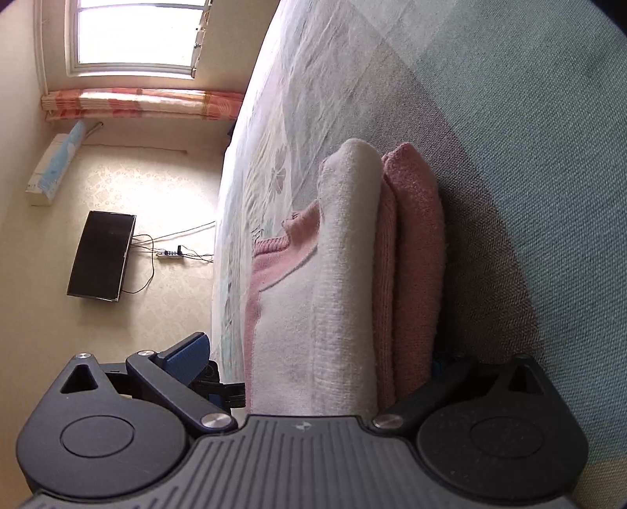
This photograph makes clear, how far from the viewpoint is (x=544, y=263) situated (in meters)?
0.083

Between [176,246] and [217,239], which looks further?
[176,246]

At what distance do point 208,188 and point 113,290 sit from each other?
4.193 ft

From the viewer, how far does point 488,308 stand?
108 millimetres

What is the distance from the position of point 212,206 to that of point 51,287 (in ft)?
5.156

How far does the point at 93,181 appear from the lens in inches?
82.53

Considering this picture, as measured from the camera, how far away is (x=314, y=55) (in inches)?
13.36

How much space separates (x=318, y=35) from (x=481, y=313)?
436 mm

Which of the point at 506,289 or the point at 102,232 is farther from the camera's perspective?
the point at 102,232

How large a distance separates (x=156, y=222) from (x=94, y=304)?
33.30 inches

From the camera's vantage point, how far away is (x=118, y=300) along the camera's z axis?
5.621 ft

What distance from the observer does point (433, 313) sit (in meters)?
0.107

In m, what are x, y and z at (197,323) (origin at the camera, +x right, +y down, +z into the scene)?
(-0.758, 0.384, 1.975)

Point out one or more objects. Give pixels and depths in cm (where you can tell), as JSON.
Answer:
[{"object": "window", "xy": [133, 35]}, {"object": "power strip", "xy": [169, 255], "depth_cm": 209.9}, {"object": "black screen", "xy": [102, 255], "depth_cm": 179.4}]

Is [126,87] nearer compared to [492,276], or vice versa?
[492,276]

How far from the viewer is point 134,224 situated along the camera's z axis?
200.8cm

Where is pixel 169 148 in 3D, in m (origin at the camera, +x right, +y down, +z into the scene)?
(-1.355, -1.227, 2.552)

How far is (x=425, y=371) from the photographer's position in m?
0.100
